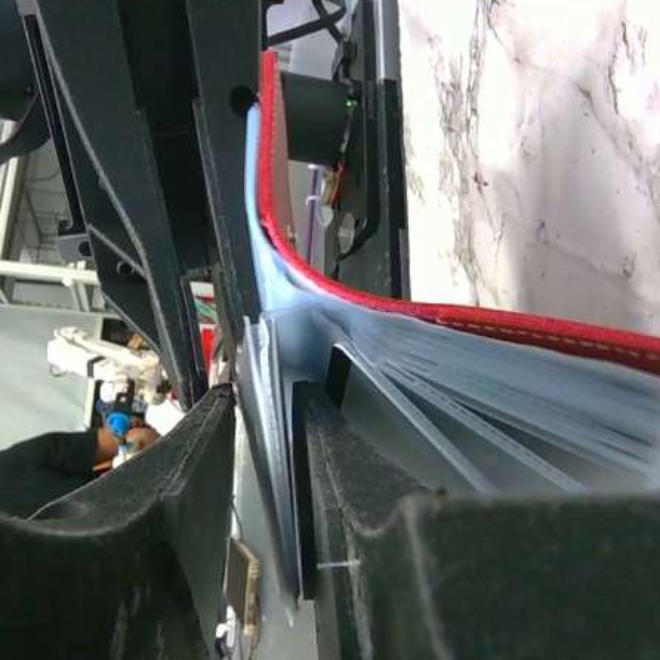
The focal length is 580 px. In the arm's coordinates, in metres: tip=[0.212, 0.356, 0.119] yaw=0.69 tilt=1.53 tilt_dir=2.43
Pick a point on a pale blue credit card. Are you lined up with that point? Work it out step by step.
Pale blue credit card: pixel (267, 349)
Going straight down, the gripper lands at: (266, 392)
Offset right in the picture ≈ 0.018 m
Offset up in the picture ≈ 0.003 m
Picture right, in the arm's axes = (cos(yaw), sin(yaw)) = (cos(0.69), sin(0.69)) = (0.771, 0.637)
Picture up, in the arm's axes = (-sin(yaw), cos(yaw)) = (-0.637, 0.771)
Move = offset right · picture right + offset up · picture up = 0.018 · (0.771, 0.637) + 0.003 · (-0.637, 0.771) = (0.012, 0.014) m
New position = tip + move = (0.212, 0.356) + (0.012, 0.014) = (0.224, 0.370) m
Distance to move = √(0.012² + 0.014²) = 0.018 m
Lined up (within 0.02 m)? 0.018 < 0.02, so yes
